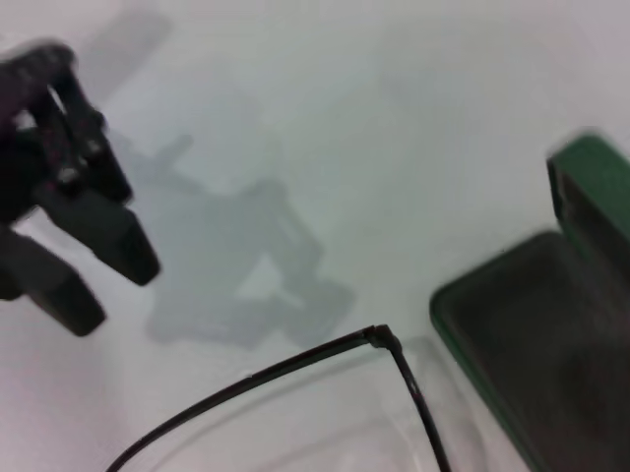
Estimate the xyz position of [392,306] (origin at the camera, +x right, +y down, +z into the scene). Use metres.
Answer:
(0.030, 0.029, 0.250)

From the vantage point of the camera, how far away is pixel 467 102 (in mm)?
281

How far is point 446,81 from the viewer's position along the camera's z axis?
288mm

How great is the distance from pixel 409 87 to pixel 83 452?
0.217 meters

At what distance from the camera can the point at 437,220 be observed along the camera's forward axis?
259 millimetres

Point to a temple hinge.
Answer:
[379, 340]

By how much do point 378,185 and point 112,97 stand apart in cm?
15.9

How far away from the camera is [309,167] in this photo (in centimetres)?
28.0

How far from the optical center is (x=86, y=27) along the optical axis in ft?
1.172

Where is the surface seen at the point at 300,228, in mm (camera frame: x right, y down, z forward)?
(-9, -4, 269)

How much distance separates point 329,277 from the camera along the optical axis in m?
0.260

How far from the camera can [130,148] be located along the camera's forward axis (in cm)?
30.8

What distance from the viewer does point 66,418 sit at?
250 millimetres

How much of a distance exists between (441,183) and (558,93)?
0.071 m

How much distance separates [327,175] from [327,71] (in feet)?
0.200
